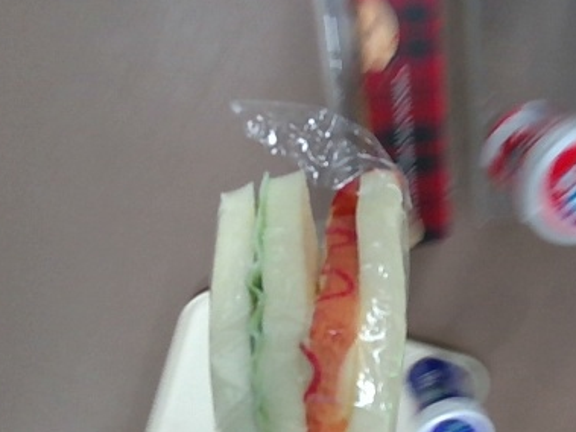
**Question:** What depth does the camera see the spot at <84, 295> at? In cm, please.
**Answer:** 48.0 centimeters

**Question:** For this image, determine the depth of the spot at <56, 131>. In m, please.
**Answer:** 0.439 meters

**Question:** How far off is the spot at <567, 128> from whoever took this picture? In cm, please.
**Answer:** 26.3 centimeters

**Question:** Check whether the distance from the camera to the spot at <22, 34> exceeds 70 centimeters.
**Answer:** no

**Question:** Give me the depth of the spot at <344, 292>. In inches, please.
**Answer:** 5.7 inches

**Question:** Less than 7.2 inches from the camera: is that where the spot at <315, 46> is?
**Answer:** no

